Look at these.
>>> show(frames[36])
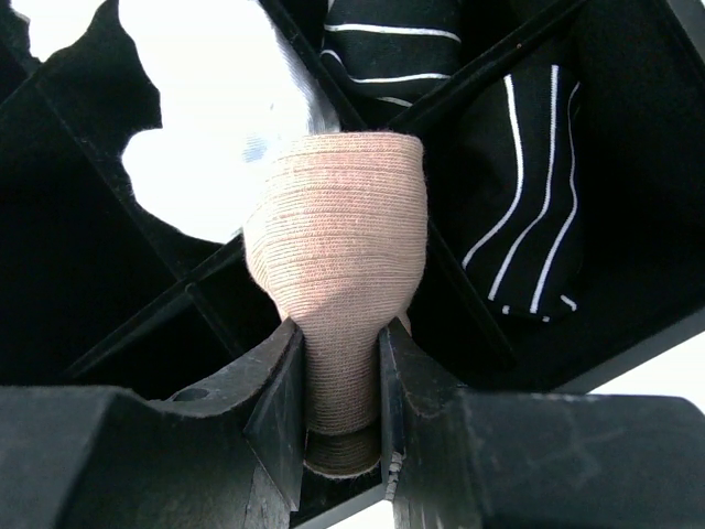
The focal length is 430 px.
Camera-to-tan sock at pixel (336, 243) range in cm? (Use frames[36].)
11.6
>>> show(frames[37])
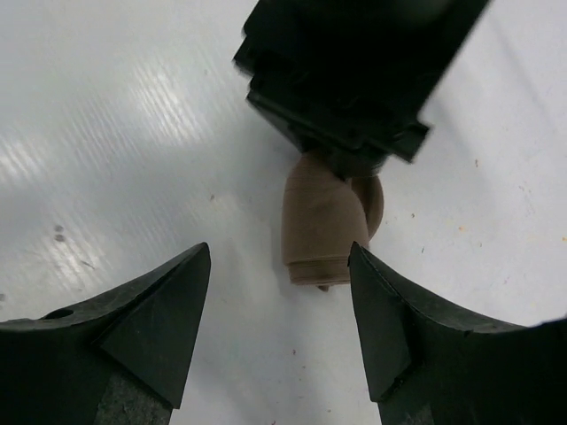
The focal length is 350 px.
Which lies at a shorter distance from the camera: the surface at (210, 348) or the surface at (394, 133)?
surface at (394, 133)
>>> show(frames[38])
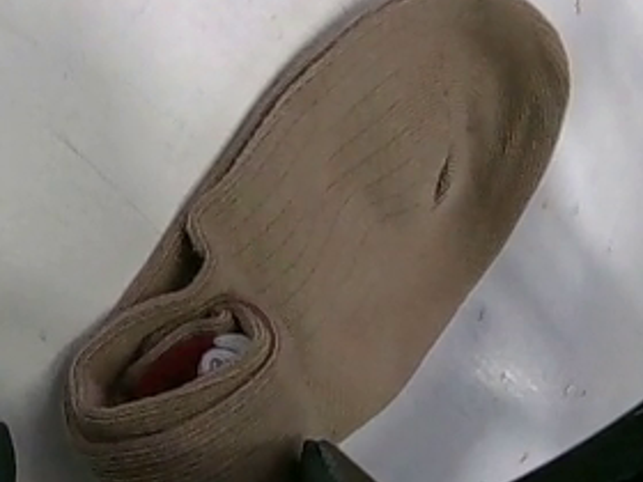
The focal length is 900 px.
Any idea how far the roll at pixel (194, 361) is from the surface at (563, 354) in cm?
19.1
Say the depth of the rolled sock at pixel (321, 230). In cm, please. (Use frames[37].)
18.5
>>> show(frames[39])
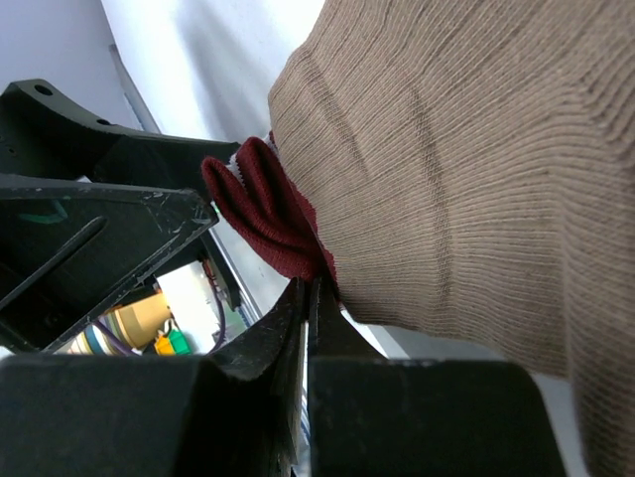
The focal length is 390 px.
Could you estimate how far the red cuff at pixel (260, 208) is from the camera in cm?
14.1
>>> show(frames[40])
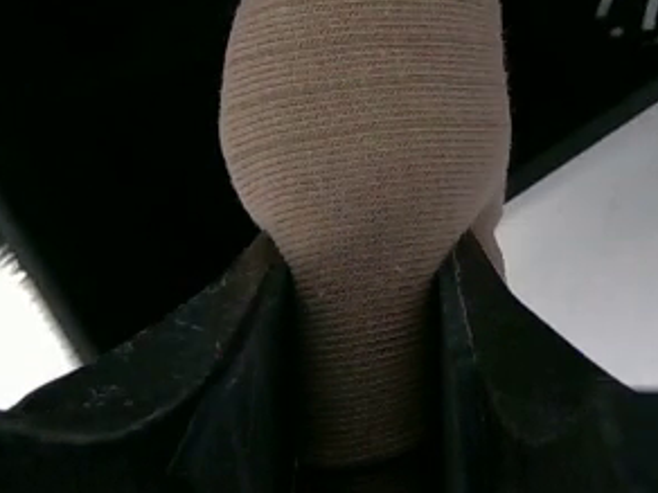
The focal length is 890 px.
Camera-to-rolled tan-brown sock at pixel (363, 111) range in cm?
11.8
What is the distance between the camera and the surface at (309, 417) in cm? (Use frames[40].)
12.5
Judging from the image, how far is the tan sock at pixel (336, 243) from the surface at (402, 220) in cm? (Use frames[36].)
2.0
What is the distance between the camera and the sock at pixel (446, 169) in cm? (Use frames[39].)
7.2
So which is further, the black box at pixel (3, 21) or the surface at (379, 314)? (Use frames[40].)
black box at pixel (3, 21)
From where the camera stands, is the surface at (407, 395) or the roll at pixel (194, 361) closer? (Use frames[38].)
roll at pixel (194, 361)
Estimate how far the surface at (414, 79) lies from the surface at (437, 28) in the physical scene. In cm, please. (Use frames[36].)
1.9
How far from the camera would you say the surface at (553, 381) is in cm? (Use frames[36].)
12.0
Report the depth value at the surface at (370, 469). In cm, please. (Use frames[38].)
24.2
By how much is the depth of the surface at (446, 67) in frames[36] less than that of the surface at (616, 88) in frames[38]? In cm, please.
15.3
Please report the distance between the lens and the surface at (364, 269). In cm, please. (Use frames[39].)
11.3
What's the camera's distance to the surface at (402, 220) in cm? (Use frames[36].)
12.2
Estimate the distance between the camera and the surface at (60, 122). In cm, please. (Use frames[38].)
14.1
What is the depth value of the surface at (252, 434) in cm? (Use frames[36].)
6.5
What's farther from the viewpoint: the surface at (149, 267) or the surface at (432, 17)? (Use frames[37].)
surface at (149, 267)
